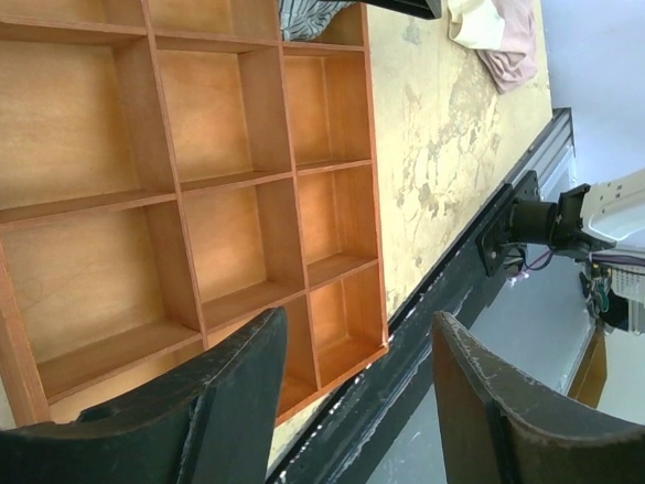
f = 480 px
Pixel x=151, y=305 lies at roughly 0.317 m from the camera.
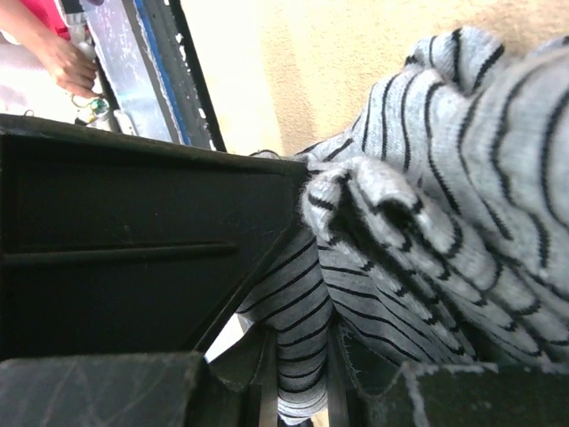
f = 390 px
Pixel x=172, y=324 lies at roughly 0.088 m from the camera.
